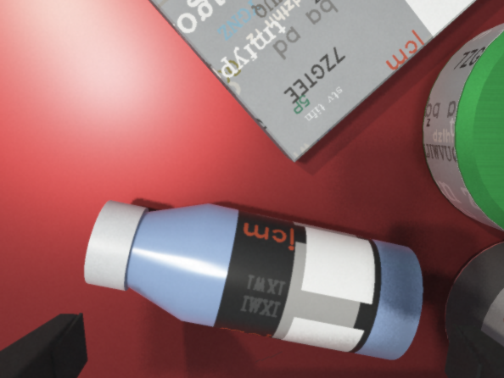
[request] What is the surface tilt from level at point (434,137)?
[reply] approximately 90 degrees
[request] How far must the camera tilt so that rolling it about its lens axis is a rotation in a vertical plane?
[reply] approximately 81 degrees
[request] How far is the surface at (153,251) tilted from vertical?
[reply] approximately 63 degrees
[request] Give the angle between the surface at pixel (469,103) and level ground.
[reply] approximately 45 degrees
